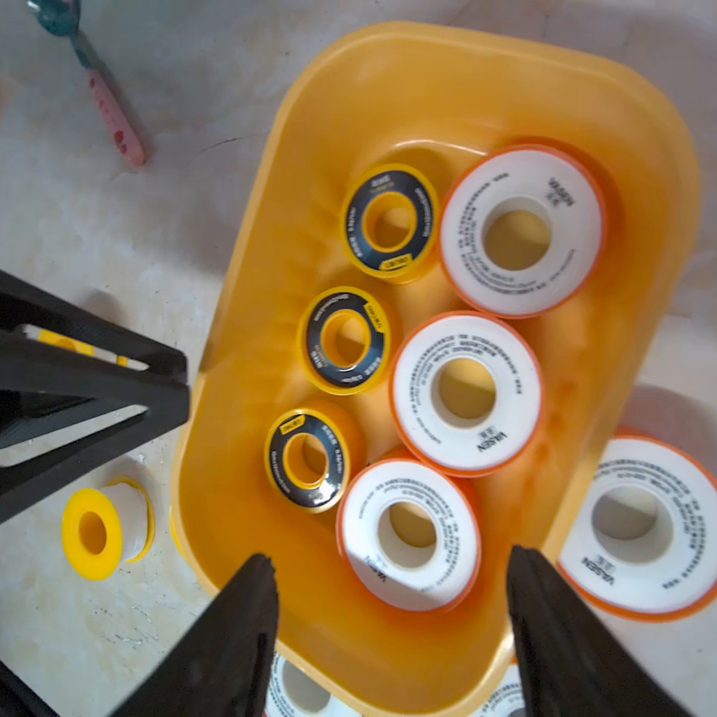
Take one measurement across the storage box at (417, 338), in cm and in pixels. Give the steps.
Real span ≈ 25.1 cm
Edges: (282, 661), (541, 44)
Span in the image = √((541 - 282)² + (661 - 44)²) = 669 px
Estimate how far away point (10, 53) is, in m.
0.336
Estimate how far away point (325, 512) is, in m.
0.231
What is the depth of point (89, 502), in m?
0.272
